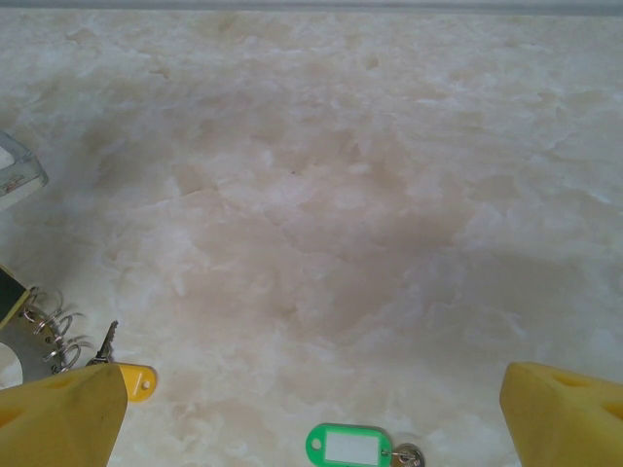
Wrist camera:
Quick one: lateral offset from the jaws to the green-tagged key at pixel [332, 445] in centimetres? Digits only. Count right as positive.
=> 1.2
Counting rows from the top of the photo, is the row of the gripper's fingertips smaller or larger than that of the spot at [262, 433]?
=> smaller
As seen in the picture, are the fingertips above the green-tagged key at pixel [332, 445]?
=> yes
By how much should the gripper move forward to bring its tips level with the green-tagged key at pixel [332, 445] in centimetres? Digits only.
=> 7.7
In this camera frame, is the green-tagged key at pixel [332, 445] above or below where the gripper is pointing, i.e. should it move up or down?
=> down
